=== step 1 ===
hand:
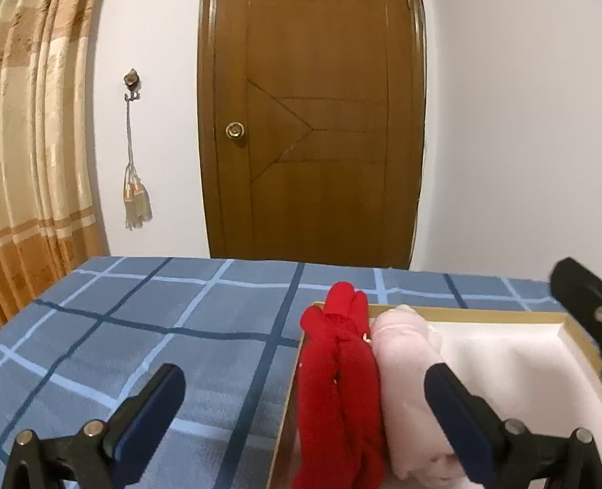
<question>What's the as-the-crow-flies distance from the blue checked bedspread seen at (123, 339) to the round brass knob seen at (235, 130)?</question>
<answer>Estimated: 899 mm.</answer>
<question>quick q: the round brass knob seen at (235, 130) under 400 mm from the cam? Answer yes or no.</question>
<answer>no</answer>
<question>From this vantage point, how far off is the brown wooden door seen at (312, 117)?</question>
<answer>Looks like 1022 mm.</answer>
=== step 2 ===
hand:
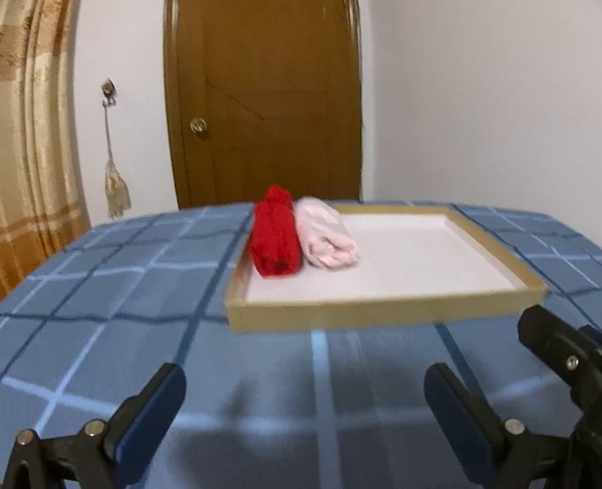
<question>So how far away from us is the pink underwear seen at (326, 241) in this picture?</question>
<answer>It's roughly 302 mm from the lens.</answer>
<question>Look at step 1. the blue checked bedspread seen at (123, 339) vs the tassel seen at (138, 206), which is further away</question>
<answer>The tassel is the more distant one.</answer>
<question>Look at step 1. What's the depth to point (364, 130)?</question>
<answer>Depth: 1080 mm.</answer>
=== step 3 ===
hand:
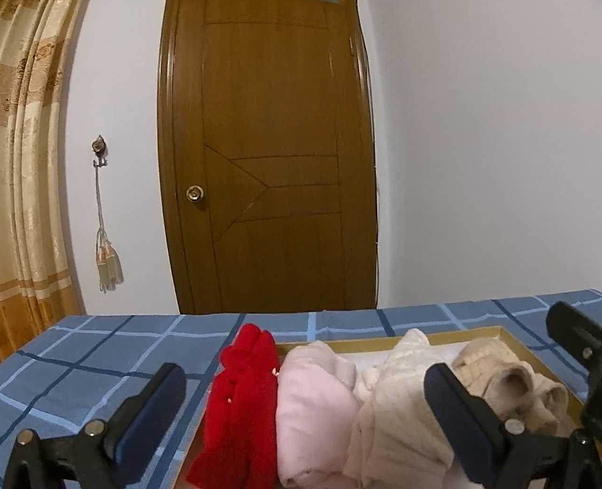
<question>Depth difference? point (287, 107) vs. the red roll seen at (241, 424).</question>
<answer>Roughly 959 mm farther from the camera.</answer>
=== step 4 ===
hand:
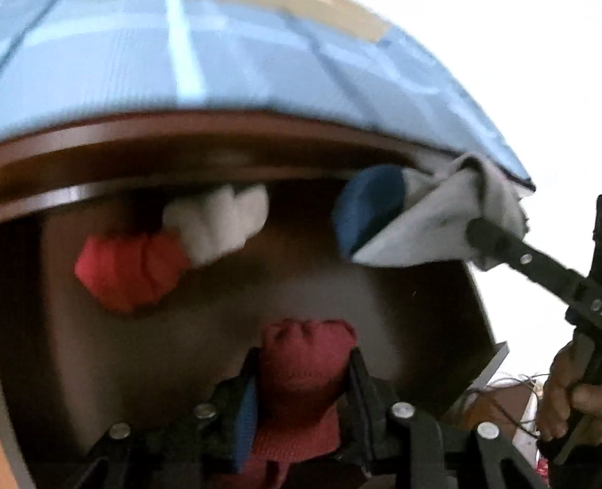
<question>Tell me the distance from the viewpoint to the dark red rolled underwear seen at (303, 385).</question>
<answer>93 mm, roughly.</answer>
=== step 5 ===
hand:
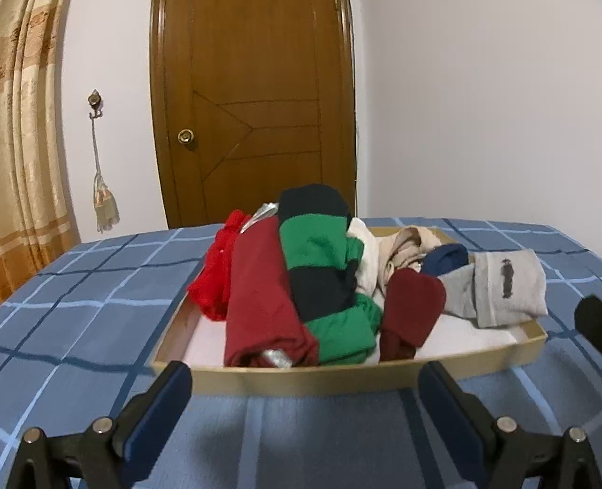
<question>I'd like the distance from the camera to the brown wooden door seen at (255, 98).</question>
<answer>Depth: 1122 mm.</answer>
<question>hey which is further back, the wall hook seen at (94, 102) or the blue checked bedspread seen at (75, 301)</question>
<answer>the wall hook</answer>
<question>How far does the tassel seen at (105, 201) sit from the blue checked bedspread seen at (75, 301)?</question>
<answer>I'd say 915 mm.</answer>
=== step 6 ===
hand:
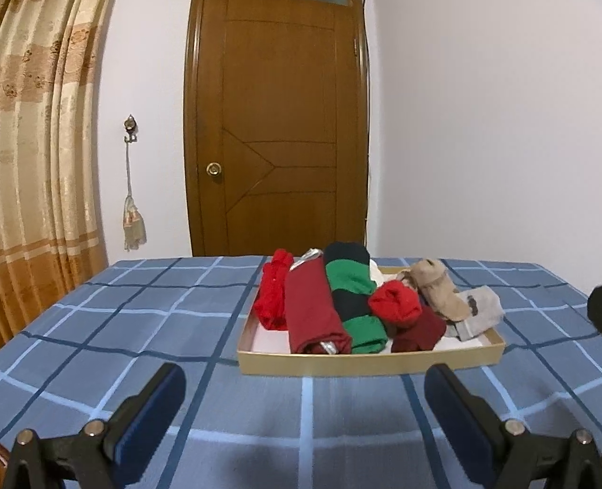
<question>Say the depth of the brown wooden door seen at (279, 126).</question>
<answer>The depth is 1282 mm.</answer>
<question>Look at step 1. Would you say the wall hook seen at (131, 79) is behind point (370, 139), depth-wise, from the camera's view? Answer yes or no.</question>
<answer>no</answer>
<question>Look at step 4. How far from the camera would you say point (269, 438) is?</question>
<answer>Maybe 92 mm.</answer>
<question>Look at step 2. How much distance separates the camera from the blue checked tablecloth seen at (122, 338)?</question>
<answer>It's roughly 209 mm from the lens.</answer>
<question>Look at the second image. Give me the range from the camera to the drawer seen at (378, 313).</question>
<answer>About 211 mm from the camera.</answer>
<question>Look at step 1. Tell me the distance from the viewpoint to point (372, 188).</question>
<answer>The depth is 1173 mm.</answer>
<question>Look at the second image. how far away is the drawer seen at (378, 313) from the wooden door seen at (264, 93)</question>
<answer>About 1219 mm, straight-line.</answer>
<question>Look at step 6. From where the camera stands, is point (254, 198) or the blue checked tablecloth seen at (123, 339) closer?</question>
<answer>It's the blue checked tablecloth seen at (123, 339).</answer>
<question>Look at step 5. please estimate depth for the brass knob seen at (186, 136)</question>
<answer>The brass knob seen at (186, 136) sits about 1076 mm away.</answer>
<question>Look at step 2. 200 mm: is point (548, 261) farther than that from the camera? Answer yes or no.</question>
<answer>yes</answer>
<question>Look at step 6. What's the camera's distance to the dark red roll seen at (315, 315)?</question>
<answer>288 mm from the camera.</answer>
